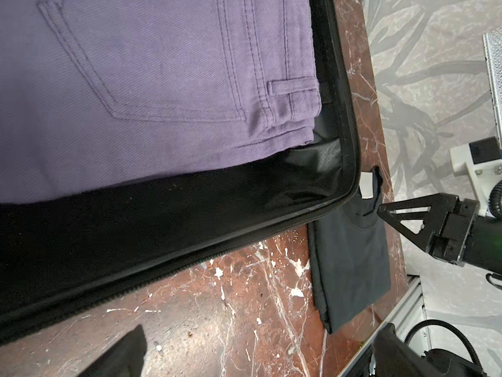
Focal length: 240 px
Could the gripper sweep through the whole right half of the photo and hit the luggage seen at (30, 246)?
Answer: no
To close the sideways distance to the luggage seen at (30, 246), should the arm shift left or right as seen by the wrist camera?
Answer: left
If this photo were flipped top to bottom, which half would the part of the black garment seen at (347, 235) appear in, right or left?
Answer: right
